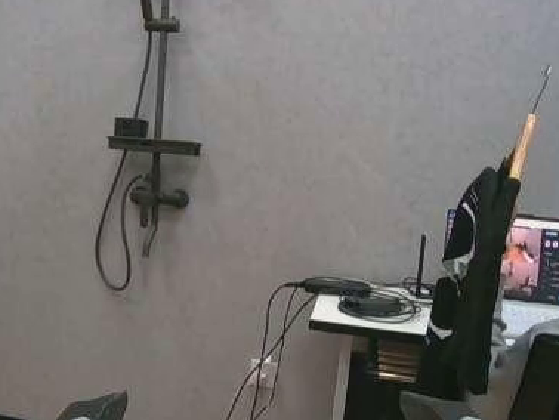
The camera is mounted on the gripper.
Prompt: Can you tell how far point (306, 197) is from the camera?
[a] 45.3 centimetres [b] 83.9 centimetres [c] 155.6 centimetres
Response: [c] 155.6 centimetres

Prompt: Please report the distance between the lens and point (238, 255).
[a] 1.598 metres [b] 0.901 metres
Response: [a] 1.598 metres

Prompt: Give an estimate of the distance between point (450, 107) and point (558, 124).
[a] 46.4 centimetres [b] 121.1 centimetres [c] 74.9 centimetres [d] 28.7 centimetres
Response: [d] 28.7 centimetres

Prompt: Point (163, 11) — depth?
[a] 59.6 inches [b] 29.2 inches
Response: [a] 59.6 inches

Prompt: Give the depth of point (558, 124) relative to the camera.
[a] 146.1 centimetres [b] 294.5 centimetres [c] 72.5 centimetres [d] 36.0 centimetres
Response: [a] 146.1 centimetres

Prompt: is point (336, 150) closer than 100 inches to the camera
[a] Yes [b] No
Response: [a] Yes

